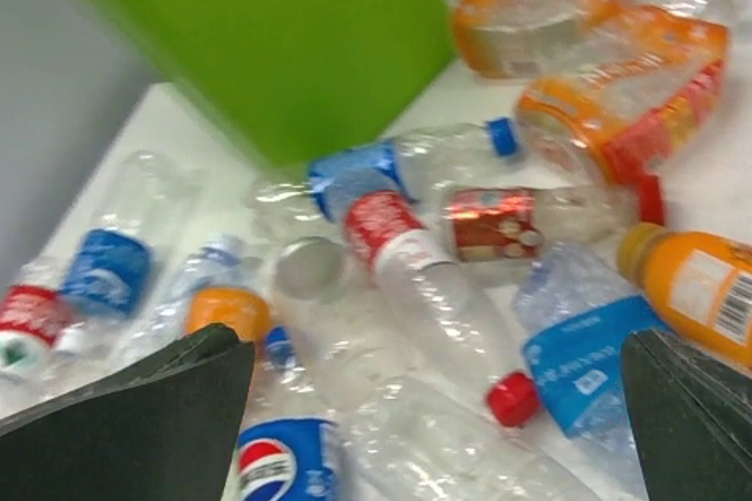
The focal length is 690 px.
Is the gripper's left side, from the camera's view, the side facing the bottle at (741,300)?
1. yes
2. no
2. no
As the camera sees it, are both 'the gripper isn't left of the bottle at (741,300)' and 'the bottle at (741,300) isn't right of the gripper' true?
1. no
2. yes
1. no
